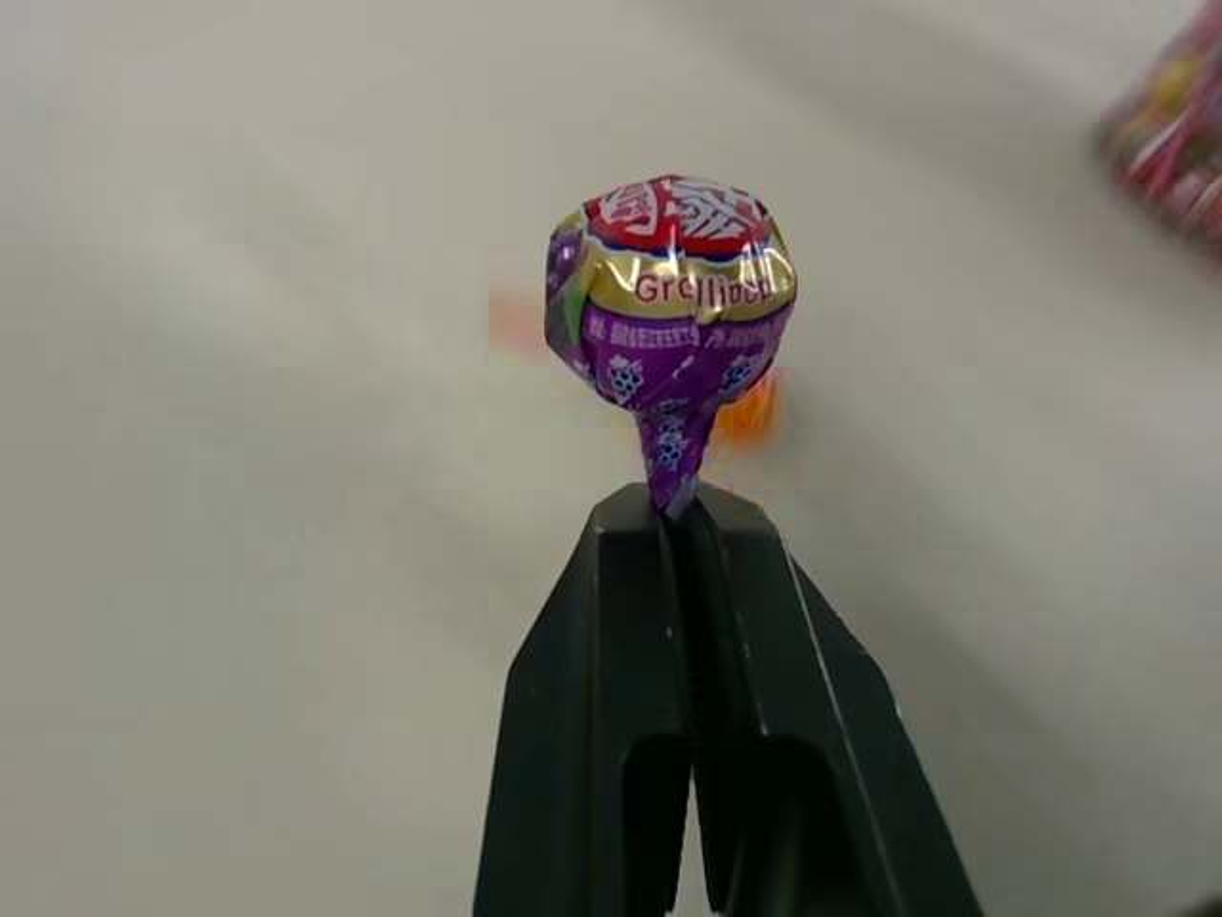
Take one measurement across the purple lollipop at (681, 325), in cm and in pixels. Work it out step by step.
Physical size: about 2.8 cm
Edges: (591, 386), (790, 254)
Size in pixels = sqrt((790 - 591)^2 + (386 - 254)^2) = 239 px
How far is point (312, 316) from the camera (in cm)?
16.8
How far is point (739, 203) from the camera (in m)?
0.089
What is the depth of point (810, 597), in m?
0.073
